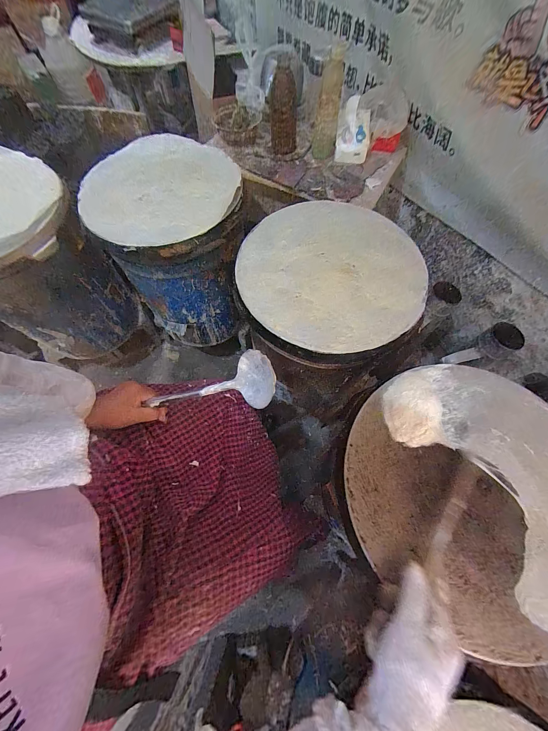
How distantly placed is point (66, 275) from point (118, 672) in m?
0.750

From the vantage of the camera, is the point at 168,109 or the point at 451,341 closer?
the point at 451,341

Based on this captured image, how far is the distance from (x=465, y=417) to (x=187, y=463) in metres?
0.494

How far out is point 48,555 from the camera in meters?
0.221

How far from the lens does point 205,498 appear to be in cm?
50.7

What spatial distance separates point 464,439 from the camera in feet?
1.365

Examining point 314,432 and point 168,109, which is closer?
point 314,432

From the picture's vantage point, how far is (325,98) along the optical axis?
668 millimetres

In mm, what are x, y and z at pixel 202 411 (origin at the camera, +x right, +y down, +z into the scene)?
(-146, 93, 556)

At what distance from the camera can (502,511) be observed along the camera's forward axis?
0.374 m

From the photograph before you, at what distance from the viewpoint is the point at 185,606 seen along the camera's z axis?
0.398 meters

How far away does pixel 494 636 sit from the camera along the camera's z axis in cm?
33.4

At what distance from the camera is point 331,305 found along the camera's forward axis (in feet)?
1.671

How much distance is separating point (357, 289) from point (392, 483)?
1.117ft

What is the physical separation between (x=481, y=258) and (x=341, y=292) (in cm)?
62.0

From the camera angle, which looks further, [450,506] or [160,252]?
[160,252]

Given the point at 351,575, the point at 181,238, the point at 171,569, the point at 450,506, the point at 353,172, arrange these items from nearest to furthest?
the point at 450,506, the point at 171,569, the point at 181,238, the point at 353,172, the point at 351,575

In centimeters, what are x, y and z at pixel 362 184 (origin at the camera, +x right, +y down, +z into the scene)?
(24.3, -49.4, 74.6)

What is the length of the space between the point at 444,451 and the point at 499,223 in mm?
714

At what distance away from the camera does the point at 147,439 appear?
49.1cm

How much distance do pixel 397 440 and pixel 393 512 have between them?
101 millimetres

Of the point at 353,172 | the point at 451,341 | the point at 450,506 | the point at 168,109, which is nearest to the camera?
the point at 450,506

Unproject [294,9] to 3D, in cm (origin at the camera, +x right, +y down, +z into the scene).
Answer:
(7.0, -122.9, 94.0)
